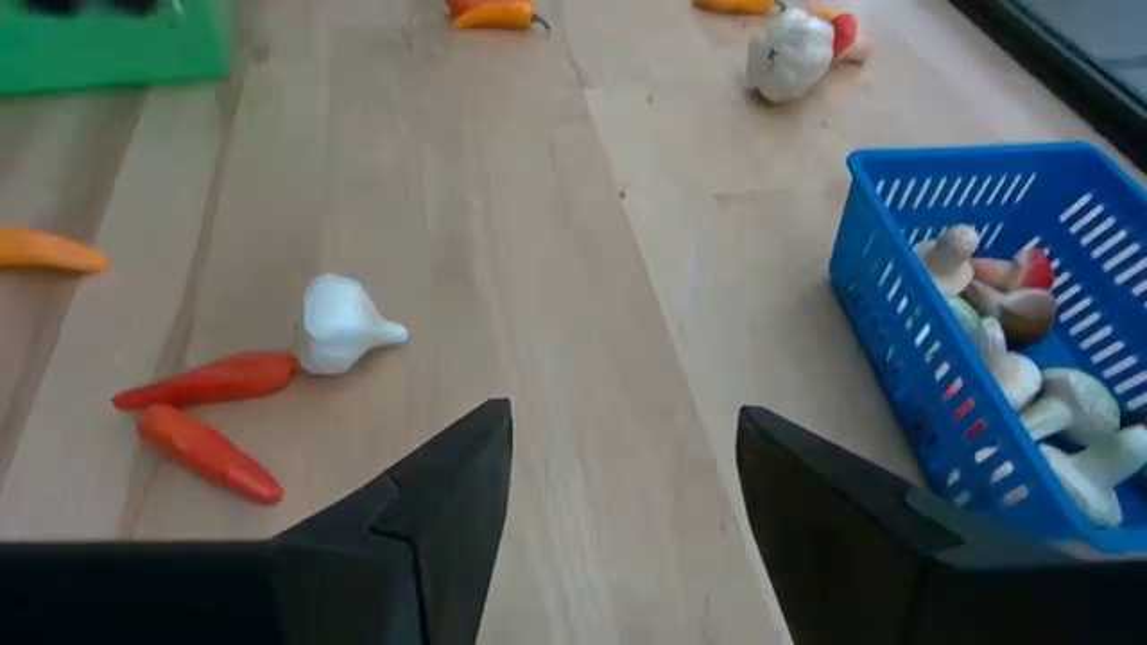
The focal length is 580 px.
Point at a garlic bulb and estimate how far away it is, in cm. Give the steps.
Pixel: (348, 328)
Endpoints: (318, 276), (359, 358)
Apparent size = sqrt((359 - 318)^2 + (358 - 276)^2) = 92 px
Actual size: about 3.3 cm
Distance from the camera = focal length * actual size / apparent size = 580 * 3.3 / 92 = 20.8 cm
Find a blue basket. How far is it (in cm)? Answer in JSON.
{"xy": [1045, 194], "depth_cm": 24.6}
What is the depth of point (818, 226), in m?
0.282
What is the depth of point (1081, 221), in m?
0.238
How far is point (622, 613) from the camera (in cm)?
17.7
